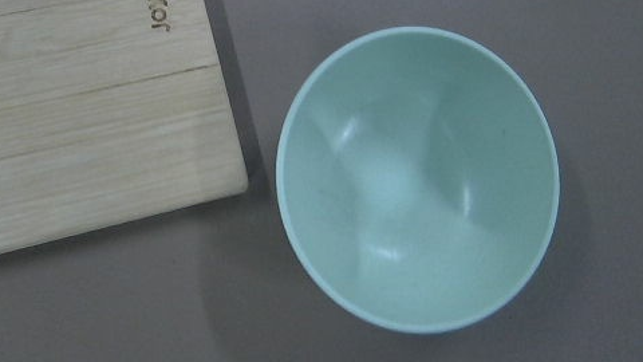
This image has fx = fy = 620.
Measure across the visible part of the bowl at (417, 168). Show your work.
Real span: about 13.6 cm
Edge pixels: (405, 27), (429, 332)
Span in the image = sqrt((429 - 405)^2 + (332 - 27)^2) = 306 px
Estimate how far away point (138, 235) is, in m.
0.309
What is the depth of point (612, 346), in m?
0.347
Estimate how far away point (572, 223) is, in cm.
35.3
